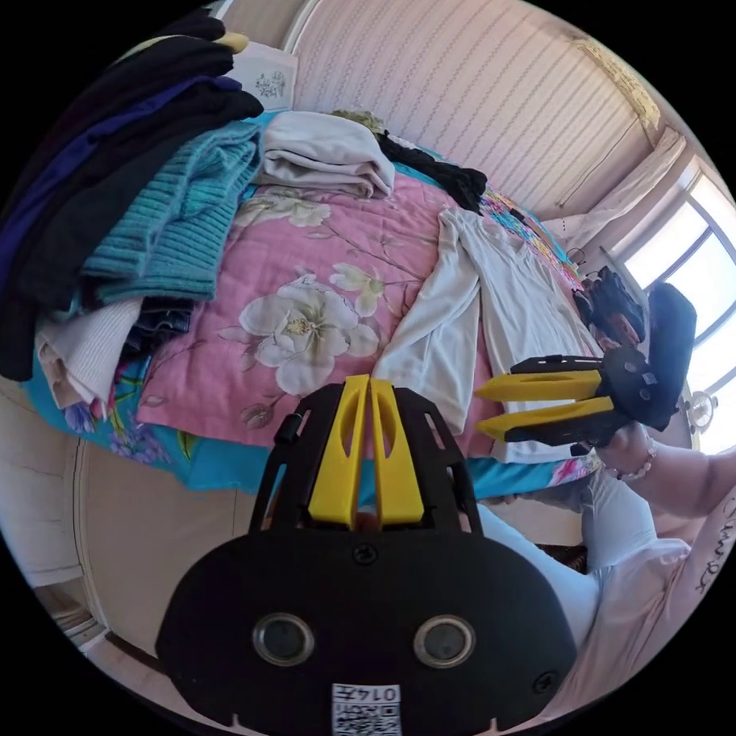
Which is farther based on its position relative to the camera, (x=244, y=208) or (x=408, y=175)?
(x=408, y=175)

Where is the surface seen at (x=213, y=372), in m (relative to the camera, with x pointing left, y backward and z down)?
(0.131, -0.166, 0.002)

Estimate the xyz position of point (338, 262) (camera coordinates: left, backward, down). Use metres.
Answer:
(0.035, -0.253, -0.126)

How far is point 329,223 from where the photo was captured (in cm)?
29.6

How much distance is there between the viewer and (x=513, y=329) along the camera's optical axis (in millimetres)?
337

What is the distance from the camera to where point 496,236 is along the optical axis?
539mm

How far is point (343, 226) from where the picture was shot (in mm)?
304

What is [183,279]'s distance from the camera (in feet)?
0.397

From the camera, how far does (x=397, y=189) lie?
1.514 ft

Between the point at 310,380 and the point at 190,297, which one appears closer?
the point at 190,297

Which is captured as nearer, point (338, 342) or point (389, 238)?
point (338, 342)

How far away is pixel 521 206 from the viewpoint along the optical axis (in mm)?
1368

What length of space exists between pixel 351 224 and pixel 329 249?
3.91 inches

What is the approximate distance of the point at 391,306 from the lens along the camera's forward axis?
257mm

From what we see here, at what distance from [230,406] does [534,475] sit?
1.443 ft

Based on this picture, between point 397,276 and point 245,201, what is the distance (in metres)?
0.279

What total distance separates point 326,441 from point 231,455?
0.517ft

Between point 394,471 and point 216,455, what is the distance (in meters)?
0.189

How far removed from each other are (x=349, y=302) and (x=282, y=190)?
0.308m

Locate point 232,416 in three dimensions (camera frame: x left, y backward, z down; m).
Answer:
(0.113, -0.167, 0.039)

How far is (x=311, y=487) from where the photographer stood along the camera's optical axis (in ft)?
0.215

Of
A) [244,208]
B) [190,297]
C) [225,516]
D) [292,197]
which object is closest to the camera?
[190,297]

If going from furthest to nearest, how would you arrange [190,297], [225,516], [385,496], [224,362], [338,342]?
[225,516] → [338,342] → [224,362] → [190,297] → [385,496]
